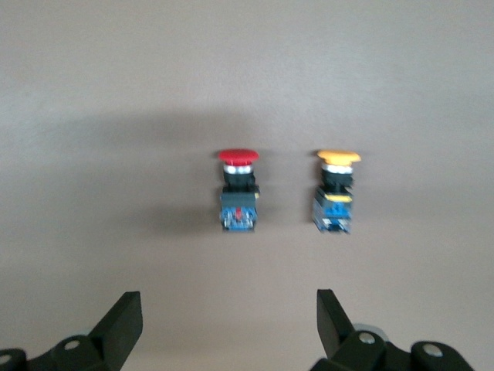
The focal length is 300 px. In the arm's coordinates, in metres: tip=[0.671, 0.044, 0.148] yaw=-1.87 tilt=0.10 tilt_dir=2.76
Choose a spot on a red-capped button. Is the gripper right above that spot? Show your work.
Red-capped button: pixel (238, 189)
Where the gripper would land: (237, 218)
Error right in the image ~ 0.002 m
Error up in the image ~ 0.029 m
Image right, in the arm's axes = (cos(yaw), sin(yaw)) = (cos(-1.87), sin(-1.87)) = (-0.295, -0.956)
Image up, in the arm's axes = (-sin(yaw), cos(yaw)) = (0.956, -0.295)
Move = error right * image right + error up * image up = 0.002 * (-0.295, -0.956) + 0.029 * (0.956, -0.295) = (0.027, -0.010) m
New position = tip + move = (0.671, 0.044) + (0.027, -0.010) = (0.698, 0.034) m
Distance to move = sqrt(0.027**2 + (-0.010)**2) = 0.029 m
Lined up (within 0.02 m)? 0.029 >= 0.02, so no
